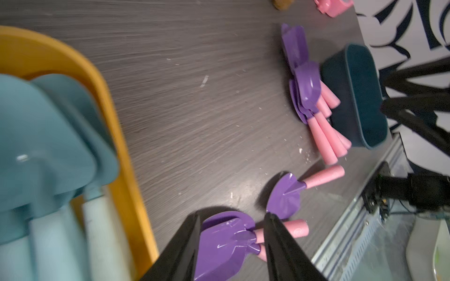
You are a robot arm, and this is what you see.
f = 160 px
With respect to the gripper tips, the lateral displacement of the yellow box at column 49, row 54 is 13.6 cm left.
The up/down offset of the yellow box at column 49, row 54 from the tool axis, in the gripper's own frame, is 8.6 cm up.
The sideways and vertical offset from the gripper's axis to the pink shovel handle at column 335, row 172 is 22.5 cm right and 12.8 cm down.
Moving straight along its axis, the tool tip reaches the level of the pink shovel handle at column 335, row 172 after 20.2 cm.
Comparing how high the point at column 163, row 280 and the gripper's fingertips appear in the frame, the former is lower.
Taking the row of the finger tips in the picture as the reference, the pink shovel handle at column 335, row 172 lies above it.
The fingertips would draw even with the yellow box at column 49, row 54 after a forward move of 7.0 cm.
